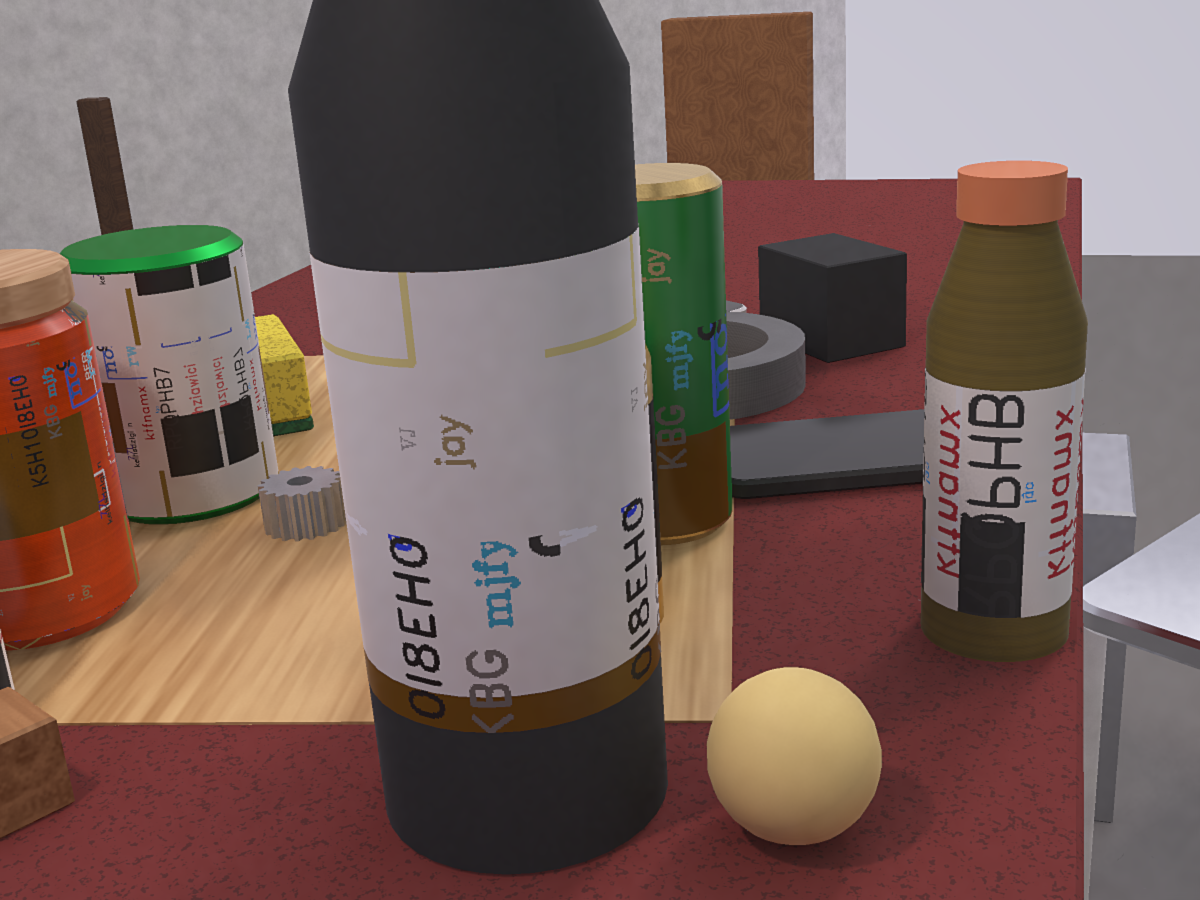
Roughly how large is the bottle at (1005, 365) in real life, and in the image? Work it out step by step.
Physical span ≈ 14.9 cm
Opposite edges: (999, 661), (1010, 161)
Span in pixels = √((1010 - 999)² + (661 - 161)²) = 500 px
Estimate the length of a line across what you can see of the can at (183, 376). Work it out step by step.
Physical span ≈ 12.2 cm
Opposite edges: (146, 228), (218, 515)
Span in pixels = √((218 - 146)² + (515 - 228)²) = 296 px
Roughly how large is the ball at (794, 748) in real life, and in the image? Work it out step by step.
Physical span ≈ 4.2 cm
Opposite edges: (794, 667), (794, 844)
Span in pixels = 844 - 667 = 177 px
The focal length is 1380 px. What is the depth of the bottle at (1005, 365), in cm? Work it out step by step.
Depth = focal length × physical span / span in pixels = 1380 × 14.9 / 500 = 41.1 cm
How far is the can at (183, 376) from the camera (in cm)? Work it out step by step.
Depth = focal length × physical span / span in pixels = 1380 × 12.2 / 296 = 56.9 cm
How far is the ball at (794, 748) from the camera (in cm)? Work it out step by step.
Depth = focal length × physical span / span in pixels = 1380 × 4.2 / 177 = 32.7 cm
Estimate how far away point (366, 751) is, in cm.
39.6
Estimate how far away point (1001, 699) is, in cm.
40.0
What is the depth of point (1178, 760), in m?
1.913
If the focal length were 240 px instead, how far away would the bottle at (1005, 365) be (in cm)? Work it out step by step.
Depth = focal length × physical span / span in pixels = 240 × 14.9 / 500 = 7.2 cm
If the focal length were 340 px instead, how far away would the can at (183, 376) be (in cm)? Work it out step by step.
Depth = focal length × physical span / span in pixels = 340 × 12.2 / 296 = 14.0 cm
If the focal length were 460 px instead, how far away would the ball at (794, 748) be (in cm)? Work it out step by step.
Depth = focal length × physical span / span in pixels = 460 × 4.2 / 177 = 10.9 cm
